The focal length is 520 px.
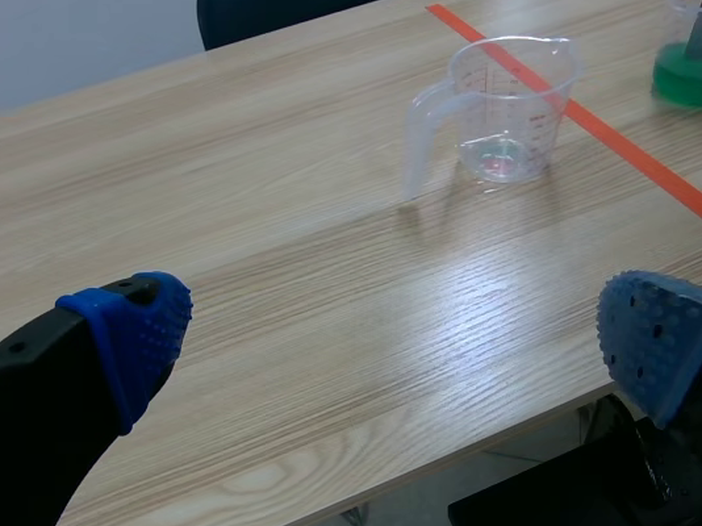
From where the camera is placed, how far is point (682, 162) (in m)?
0.407

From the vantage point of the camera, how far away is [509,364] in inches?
12.14

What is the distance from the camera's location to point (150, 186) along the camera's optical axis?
19.04 inches

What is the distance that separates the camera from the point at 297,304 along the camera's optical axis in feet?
1.188

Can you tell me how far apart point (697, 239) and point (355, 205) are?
24.8cm

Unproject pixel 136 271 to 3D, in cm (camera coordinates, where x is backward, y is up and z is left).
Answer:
(-40.8, -0.7, 17.0)

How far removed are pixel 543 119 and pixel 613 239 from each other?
0.099 m

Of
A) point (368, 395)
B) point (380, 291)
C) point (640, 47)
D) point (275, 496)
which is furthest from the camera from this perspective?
point (640, 47)

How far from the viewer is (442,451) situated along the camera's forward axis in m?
0.278

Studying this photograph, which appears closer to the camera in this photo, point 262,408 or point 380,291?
point 262,408

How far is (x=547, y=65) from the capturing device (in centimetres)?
39.3

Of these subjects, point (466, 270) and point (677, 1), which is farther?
point (677, 1)

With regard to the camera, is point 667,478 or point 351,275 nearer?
point 351,275

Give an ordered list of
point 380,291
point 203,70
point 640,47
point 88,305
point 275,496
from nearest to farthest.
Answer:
1. point 88,305
2. point 275,496
3. point 380,291
4. point 640,47
5. point 203,70

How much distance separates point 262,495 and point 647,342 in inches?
9.35

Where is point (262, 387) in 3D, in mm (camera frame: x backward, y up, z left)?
(-321, -78, 55)

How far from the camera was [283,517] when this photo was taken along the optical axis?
0.266 m

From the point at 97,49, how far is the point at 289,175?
1.874ft

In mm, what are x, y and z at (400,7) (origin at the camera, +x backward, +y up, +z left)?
(-679, 335, -64)

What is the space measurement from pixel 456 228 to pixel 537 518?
276mm

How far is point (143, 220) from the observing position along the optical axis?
44.9cm

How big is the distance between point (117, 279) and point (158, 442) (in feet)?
0.504

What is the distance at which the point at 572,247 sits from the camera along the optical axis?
0.363 meters
